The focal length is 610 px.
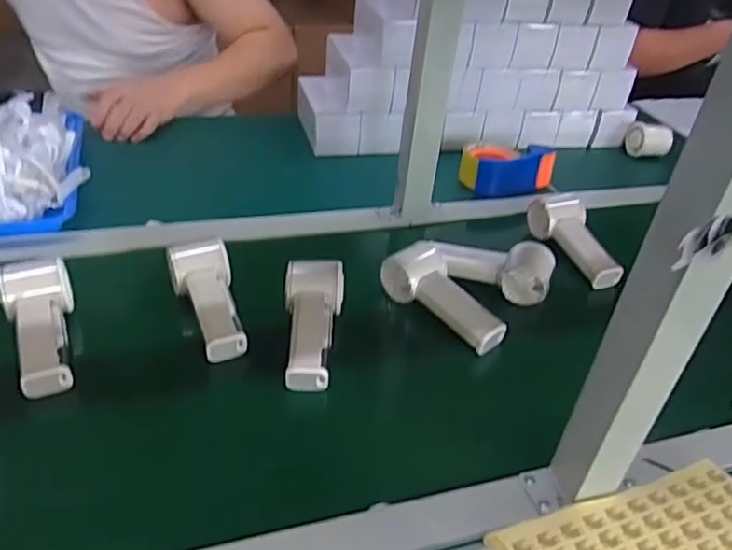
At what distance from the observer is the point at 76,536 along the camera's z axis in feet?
1.640

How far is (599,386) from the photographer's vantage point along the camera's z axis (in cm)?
43.9

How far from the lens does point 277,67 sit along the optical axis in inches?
42.99

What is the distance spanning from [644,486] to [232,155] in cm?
76.9

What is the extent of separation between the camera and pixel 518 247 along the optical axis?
71.9 centimetres

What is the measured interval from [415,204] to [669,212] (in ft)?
1.577

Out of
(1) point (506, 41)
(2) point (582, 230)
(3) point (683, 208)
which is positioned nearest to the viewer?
(3) point (683, 208)

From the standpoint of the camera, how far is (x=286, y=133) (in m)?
0.997

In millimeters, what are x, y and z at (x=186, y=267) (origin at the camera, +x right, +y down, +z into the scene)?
(-191, -8, 650)

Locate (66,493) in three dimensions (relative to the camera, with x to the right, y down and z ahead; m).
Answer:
(-0.250, 0.183, 0.513)

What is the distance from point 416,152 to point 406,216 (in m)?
0.093

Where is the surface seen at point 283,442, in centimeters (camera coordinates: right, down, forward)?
(-7.4, 15.2, 55.3)

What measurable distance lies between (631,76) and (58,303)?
3.019ft

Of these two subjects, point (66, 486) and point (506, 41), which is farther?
point (506, 41)

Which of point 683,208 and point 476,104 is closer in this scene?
point 683,208

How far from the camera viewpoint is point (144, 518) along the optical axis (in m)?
0.518

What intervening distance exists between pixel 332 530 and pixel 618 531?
8.63 inches

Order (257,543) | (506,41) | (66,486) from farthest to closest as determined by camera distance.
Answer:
(506,41)
(66,486)
(257,543)

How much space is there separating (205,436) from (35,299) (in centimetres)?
21.7

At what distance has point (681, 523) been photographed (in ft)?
1.512

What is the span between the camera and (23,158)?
769 millimetres

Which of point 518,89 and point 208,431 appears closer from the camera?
point 208,431

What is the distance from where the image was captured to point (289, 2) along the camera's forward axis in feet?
8.593
